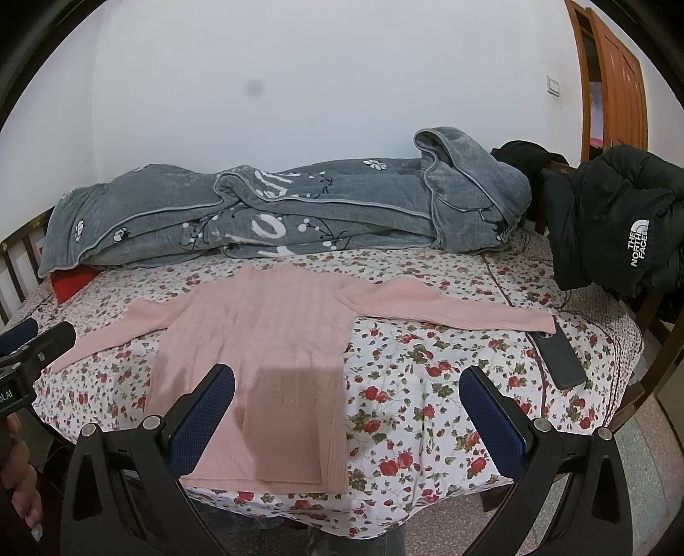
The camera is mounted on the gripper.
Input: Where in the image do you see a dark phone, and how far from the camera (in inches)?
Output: [560, 355], 13.0 inches
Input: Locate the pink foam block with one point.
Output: This photo doesn't show any pink foam block.
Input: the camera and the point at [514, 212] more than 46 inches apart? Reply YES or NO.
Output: NO.
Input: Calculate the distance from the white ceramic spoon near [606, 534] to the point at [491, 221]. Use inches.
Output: No white ceramic spoon in view, so I can't say.
